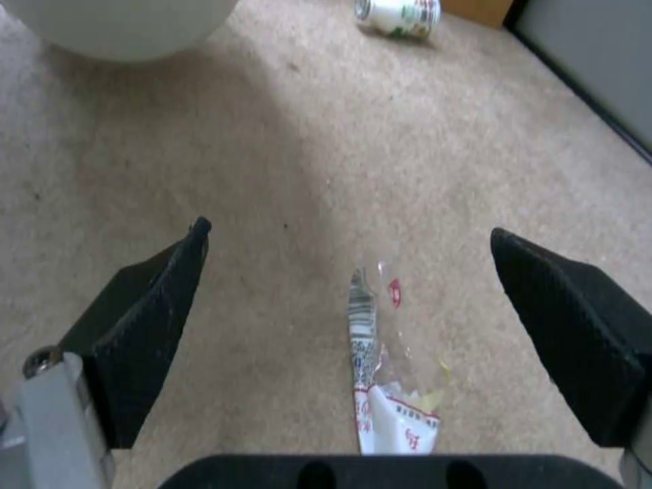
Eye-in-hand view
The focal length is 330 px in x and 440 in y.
which one is more distant pixel column 167, row 121 or pixel column 500, row 176
Answer in JSON.
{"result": "pixel column 500, row 176"}
Camera distance of the bin located at column 122, row 24, in cm? Answer in JSON.
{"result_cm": 24.3}
Need depth of pixel column 579, row 102 from the camera. Answer in cm. Answer in JSON.
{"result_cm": 63.3}
Guess how far pixel column 171, row 62 is from the lens. Answer in cm. Answer in JSON.
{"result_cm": 30.8}
Given pixel column 263, row 178 and pixel column 166, row 354, return the one closer to the camera. Answer in JSON.
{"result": "pixel column 166, row 354"}
